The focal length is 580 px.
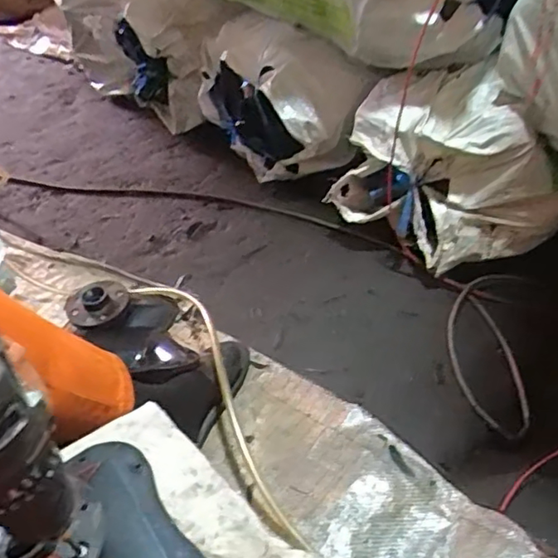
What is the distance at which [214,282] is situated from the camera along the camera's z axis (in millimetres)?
1054

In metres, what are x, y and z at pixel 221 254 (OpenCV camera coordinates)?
(-0.109, -0.047, 1.116)

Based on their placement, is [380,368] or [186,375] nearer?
[186,375]

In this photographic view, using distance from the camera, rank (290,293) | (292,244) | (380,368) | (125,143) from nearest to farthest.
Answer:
(380,368), (290,293), (292,244), (125,143)

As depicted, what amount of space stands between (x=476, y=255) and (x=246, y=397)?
44.9cm

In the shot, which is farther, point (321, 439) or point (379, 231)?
point (379, 231)

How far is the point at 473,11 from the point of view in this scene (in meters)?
0.837

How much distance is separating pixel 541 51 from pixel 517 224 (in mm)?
284

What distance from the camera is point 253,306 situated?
0.992 m

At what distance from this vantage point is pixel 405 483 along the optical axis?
2.347ft

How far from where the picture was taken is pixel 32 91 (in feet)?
6.100

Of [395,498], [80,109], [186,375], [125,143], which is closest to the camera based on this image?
[395,498]

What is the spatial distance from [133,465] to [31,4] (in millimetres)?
2367

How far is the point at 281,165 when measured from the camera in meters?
1.192

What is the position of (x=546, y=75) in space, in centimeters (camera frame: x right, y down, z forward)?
(35.1, -26.7, 76.3)

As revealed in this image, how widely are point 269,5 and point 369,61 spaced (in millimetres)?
226

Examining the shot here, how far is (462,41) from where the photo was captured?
0.883m

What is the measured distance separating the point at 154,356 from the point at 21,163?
0.890m

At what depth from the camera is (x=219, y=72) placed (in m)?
1.209

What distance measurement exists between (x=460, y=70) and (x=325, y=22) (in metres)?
0.251

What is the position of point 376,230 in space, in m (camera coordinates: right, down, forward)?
(0.179, -0.088, 1.072)

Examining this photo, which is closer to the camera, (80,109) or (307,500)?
(307,500)

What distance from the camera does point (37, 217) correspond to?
1.297 metres
